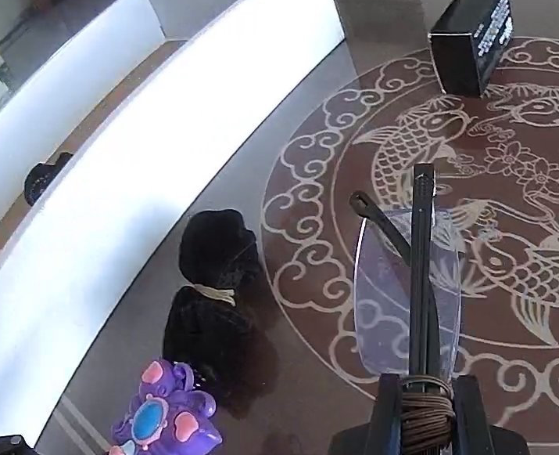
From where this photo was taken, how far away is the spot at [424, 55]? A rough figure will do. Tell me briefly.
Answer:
Looking through the camera, the spot at [424, 55] is about 39 cm away.
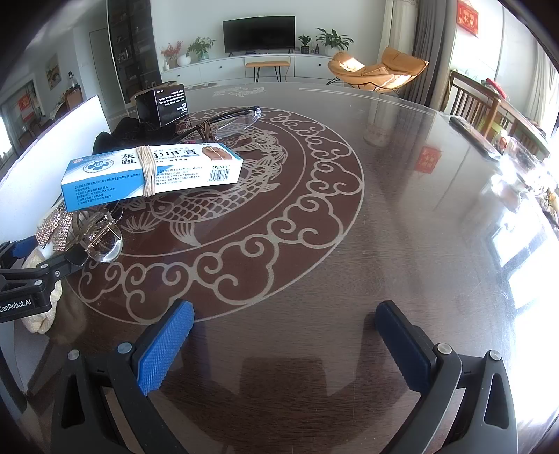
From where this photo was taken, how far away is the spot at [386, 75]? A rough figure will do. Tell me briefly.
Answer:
Looking through the camera, the spot at [386, 75] is about 116 cm away.
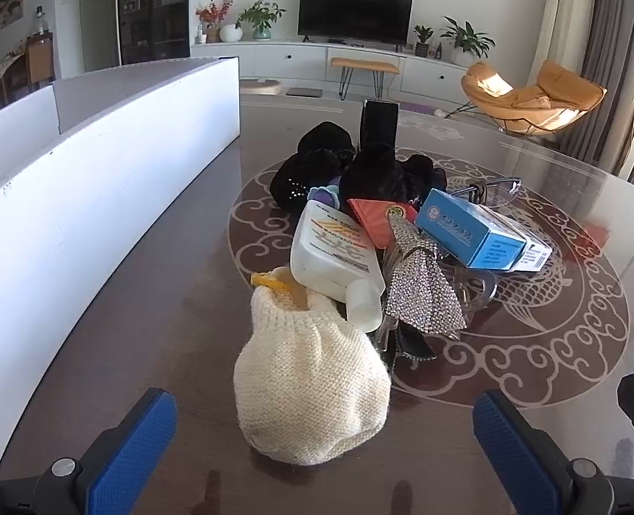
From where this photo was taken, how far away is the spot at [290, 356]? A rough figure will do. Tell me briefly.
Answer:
Looking through the camera, the spot at [290, 356] is about 13 cm away.
